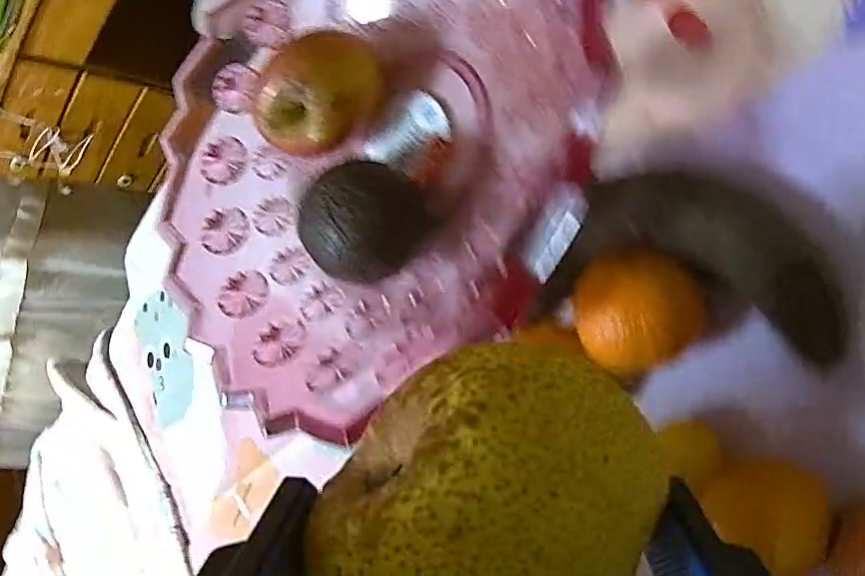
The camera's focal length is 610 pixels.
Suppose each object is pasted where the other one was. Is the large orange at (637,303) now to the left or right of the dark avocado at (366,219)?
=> Left.
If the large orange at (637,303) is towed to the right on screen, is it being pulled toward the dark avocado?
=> No.
